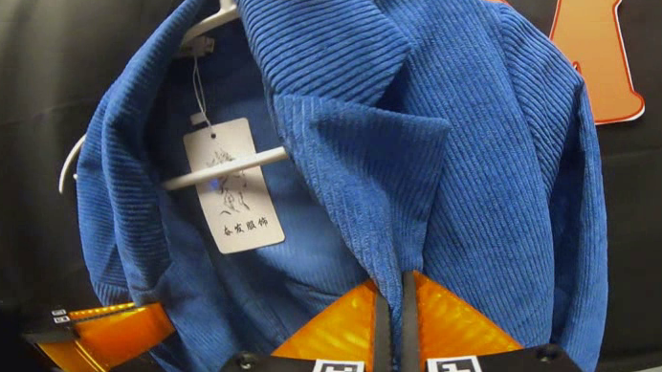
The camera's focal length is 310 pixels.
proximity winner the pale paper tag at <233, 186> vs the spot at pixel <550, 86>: the spot at pixel <550, 86>
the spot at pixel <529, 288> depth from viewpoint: 0.146m
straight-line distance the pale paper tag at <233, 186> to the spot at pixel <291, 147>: 0.085m
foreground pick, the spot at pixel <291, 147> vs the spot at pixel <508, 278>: the spot at pixel <291, 147>
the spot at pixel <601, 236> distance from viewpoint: 0.144m
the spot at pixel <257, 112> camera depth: 0.186m
